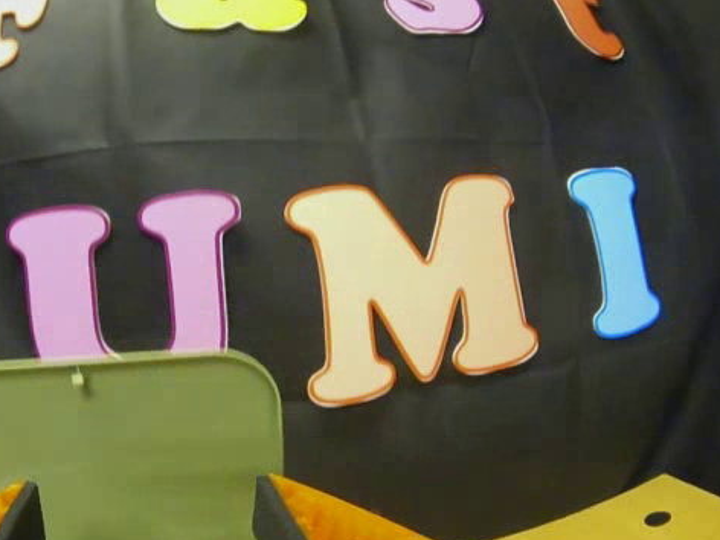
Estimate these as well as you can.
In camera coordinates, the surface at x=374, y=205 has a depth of 62.9 centimetres.
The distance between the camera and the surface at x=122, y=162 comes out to 54.0 centimetres.
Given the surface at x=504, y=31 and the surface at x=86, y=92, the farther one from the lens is the surface at x=504, y=31.
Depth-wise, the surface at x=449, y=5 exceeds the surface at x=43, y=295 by 20.9 centimetres.
